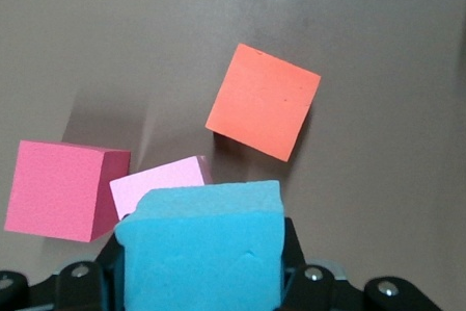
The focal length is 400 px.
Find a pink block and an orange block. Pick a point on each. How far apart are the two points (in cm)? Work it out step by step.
Pink block: at (59, 196), depth: about 26.5 cm
Orange block: at (263, 103), depth: about 26.7 cm
Gap across the image: about 14.8 cm
Depth gap = 26.7 - 26.5 = 0.2 cm
Distance = sqrt(gap across the image^2 + depth gap^2) = sqrt(14.8^2 + 0.2^2) = 14.8 cm
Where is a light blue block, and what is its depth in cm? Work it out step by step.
Location: (202, 245)
Opposite edges: (126, 261), (280, 261)
Apparent span = 280 - 126 = 154 px
Real span: about 4.9 cm
Distance from the camera = focal length * real span / apparent span = 400 * 4.9 / 154 = 12.7 cm
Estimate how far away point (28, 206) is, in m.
0.27
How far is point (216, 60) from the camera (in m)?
0.33
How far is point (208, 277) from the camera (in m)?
0.12
